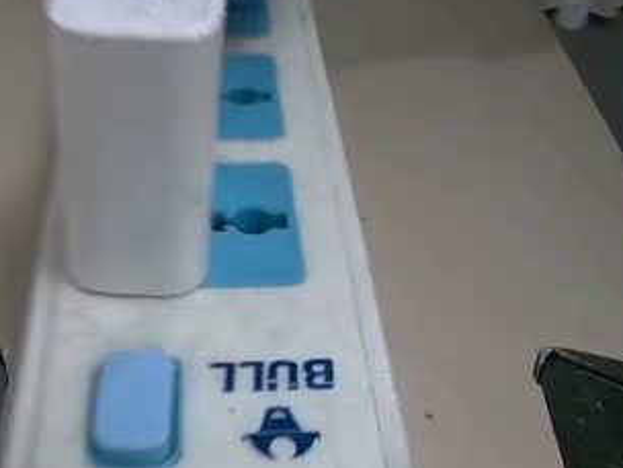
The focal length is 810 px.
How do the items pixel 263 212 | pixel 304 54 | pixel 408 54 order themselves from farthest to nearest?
pixel 408 54, pixel 304 54, pixel 263 212

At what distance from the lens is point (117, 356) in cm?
12.0

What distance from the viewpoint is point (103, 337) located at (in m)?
0.127

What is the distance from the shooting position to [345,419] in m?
0.121

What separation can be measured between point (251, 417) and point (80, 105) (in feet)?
0.168

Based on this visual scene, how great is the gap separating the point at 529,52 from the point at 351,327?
149 millimetres

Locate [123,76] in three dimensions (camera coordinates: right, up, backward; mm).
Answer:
(-25, 21, -107)

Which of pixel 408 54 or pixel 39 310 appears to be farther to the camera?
pixel 408 54

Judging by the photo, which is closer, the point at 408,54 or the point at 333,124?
the point at 333,124

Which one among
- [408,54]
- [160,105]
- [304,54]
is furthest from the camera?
[408,54]

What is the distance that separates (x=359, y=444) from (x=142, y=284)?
44 millimetres

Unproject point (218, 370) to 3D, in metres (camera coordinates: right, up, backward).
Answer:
(-0.014, -0.021, -0.124)

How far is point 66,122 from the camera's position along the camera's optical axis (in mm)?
111

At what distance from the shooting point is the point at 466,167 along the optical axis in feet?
0.702

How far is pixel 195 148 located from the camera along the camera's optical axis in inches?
4.62

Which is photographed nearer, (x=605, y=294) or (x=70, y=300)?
(x=70, y=300)

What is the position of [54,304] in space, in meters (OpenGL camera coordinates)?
(-0.043, -0.012, -0.131)

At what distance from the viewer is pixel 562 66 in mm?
251

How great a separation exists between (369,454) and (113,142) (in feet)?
0.190

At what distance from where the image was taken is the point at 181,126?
0.371ft

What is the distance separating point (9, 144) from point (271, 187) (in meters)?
0.082

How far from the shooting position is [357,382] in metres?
0.126

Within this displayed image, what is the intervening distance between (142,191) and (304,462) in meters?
0.046
